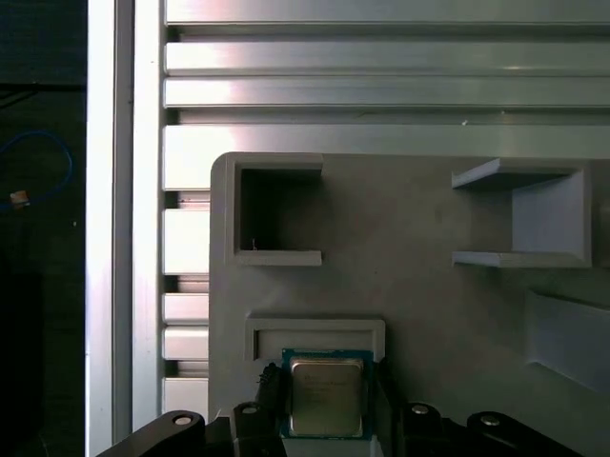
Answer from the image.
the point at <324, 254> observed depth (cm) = 17
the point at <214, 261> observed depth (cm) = 17
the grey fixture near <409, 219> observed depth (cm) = 17
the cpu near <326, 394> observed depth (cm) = 15
